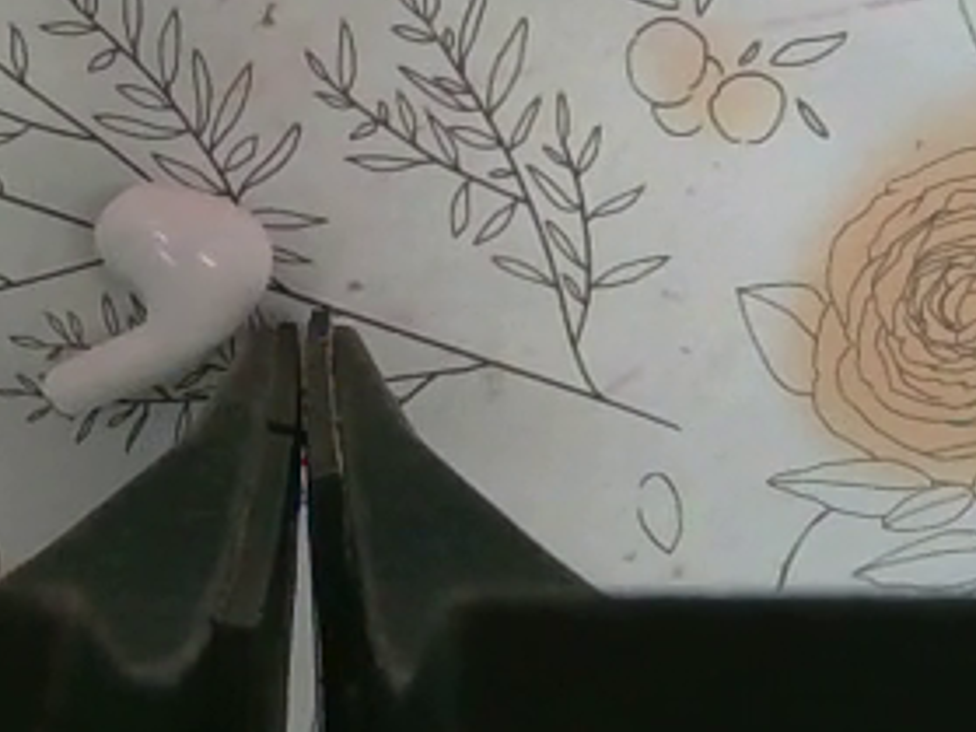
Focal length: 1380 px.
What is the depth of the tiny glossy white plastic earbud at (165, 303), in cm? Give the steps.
Actual size ≈ 2.4 cm
Edge pixels: (137, 390), (202, 194)
Apparent size = √((202 − 137)² + (390 − 194)²) = 206 px
Distance from the camera = focal length × actual size ÷ apparent size = 1380 × 2.4 ÷ 206 = 16.1 cm
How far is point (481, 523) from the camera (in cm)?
9.1
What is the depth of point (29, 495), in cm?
16.1
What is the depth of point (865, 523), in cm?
16.5
